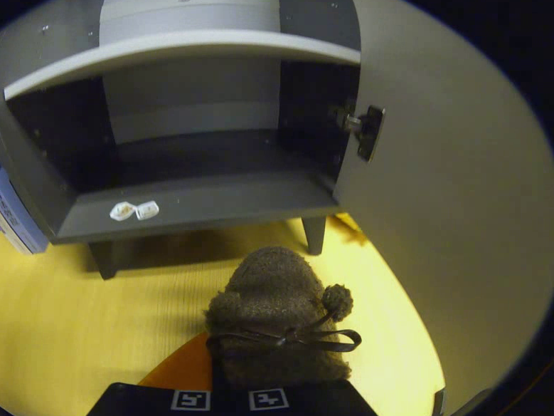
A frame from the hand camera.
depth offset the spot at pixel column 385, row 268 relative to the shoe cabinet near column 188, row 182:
2.9 inches.
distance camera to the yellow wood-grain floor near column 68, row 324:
7.2 inches.
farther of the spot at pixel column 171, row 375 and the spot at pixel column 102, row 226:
The spot at pixel column 102, row 226.
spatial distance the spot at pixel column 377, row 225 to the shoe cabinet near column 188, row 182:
8.9 inches.
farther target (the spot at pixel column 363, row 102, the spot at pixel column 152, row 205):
The spot at pixel column 152, row 205.
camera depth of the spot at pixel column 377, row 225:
8.1 inches.
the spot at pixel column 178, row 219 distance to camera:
8.7 inches.
